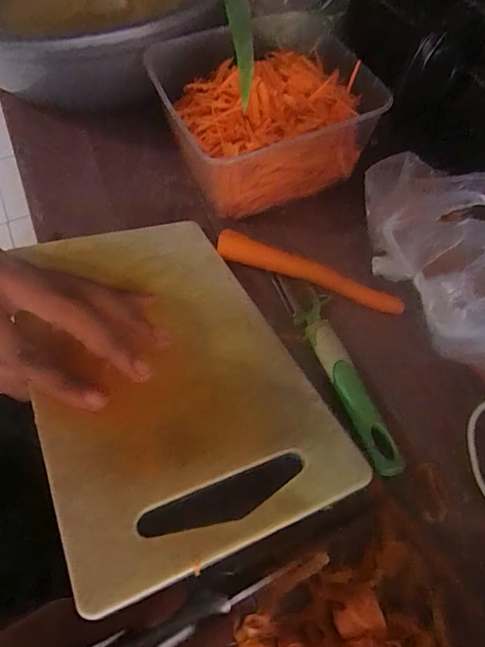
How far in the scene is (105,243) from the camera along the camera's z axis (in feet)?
1.04

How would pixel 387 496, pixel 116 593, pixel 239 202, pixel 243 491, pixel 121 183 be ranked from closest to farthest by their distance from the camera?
pixel 116 593
pixel 243 491
pixel 387 496
pixel 239 202
pixel 121 183

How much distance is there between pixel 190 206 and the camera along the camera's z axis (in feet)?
1.21

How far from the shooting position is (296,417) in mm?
231

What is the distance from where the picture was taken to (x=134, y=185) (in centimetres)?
39.2

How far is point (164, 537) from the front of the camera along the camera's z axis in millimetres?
181

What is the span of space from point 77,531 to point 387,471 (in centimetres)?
17.3

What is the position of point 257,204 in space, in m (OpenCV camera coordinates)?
(0.012, -0.098, 0.355)

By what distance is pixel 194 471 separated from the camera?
200 mm

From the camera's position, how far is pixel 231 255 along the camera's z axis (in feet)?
1.07

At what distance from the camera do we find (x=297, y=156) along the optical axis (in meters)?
0.33

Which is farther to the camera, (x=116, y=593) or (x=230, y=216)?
(x=230, y=216)

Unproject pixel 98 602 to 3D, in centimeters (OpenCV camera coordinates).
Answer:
(-5.7, 11.0, 16.2)

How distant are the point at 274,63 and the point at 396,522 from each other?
348 millimetres

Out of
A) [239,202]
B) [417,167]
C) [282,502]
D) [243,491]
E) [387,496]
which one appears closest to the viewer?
[282,502]

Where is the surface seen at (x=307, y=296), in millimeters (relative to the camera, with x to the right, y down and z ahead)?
(49, -20, 319)

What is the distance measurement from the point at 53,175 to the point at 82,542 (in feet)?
1.12

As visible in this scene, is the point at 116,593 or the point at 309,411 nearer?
the point at 116,593

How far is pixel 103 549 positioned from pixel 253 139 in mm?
293

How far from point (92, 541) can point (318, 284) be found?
0.22 meters

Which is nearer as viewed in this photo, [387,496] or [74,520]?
[74,520]

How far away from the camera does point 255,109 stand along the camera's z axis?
335mm

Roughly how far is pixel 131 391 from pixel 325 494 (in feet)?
0.37
